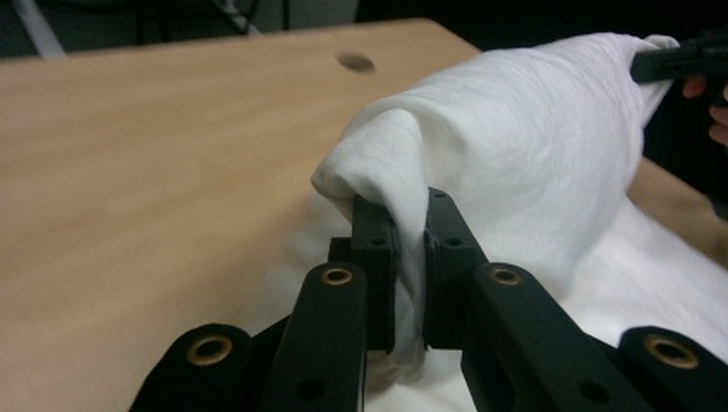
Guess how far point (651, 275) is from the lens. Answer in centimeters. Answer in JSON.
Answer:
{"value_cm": 30.7}
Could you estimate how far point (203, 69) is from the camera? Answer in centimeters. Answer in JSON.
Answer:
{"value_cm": 38.2}
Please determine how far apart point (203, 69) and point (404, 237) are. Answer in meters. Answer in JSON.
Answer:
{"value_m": 0.372}
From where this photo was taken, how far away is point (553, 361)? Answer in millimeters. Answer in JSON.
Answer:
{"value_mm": 51}
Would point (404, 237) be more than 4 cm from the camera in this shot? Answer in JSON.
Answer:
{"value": true}
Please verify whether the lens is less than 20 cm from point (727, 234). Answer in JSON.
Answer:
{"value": false}
